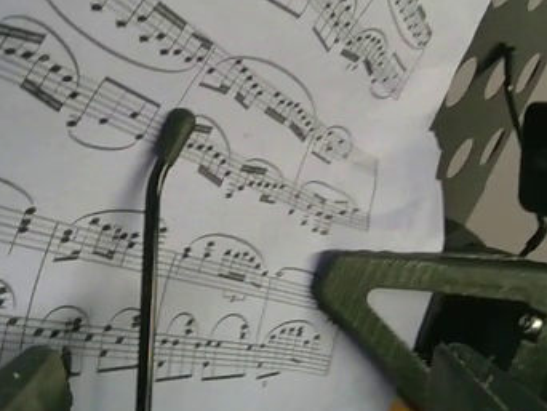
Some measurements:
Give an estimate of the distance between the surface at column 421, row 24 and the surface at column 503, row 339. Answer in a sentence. Taking depth into account, the surface at column 421, row 24 and the surface at column 503, row 339 are 10 centimeters apart.
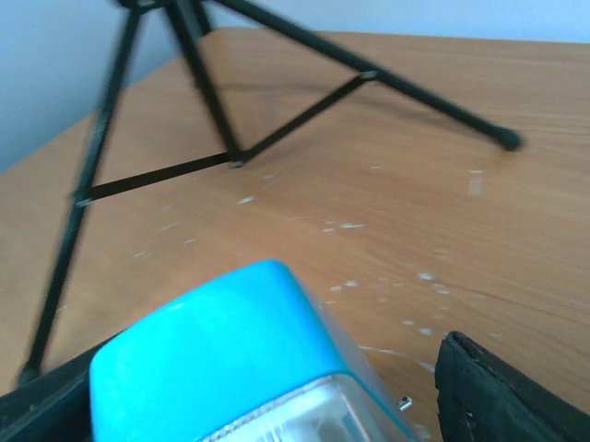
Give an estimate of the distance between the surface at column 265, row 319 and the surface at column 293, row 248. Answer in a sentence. Taking depth into account, the surface at column 265, row 319 and the surface at column 293, row 248 are 26 centimeters apart.
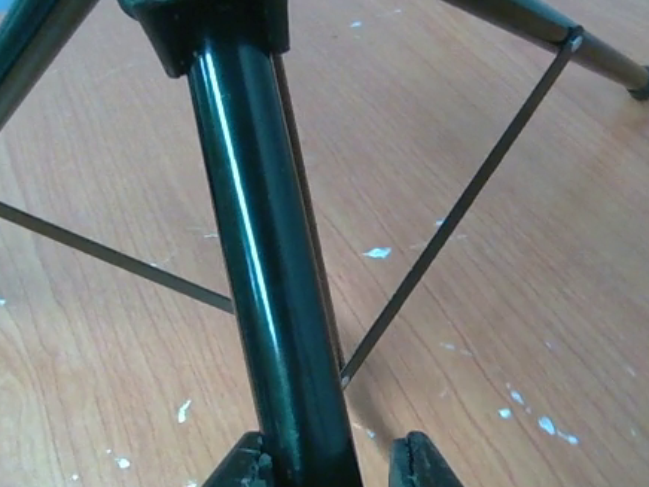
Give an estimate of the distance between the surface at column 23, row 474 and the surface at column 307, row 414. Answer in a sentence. Taking depth into account, the surface at column 23, row 474 and the surface at column 307, row 414 are 22 centimeters apart.
